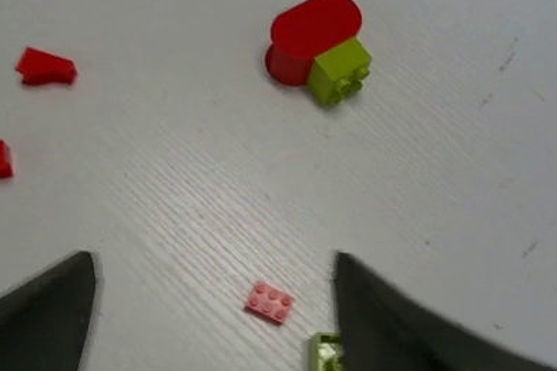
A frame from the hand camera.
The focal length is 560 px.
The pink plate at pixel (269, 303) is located 17.1 centimeters from the end effector's fingertips.
